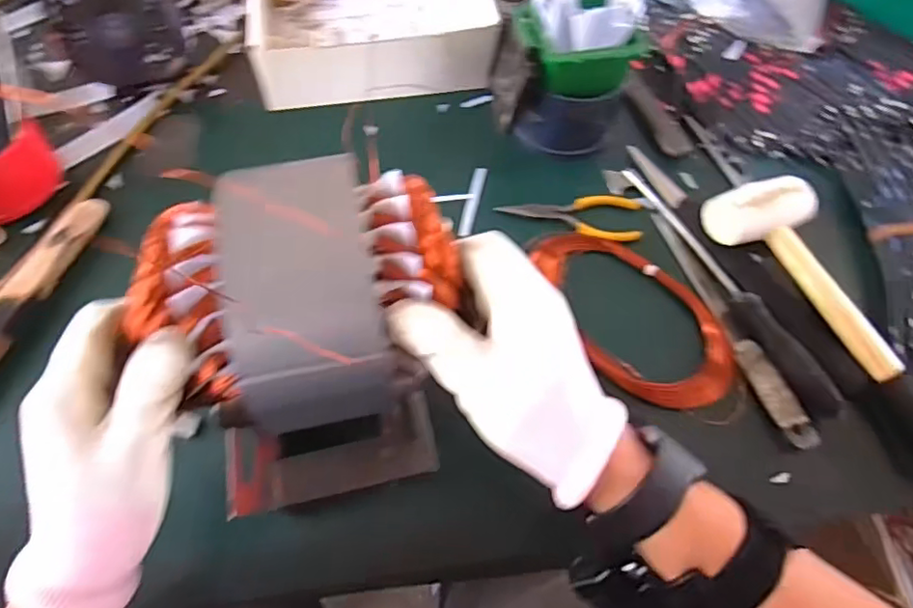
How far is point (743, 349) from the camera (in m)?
0.455
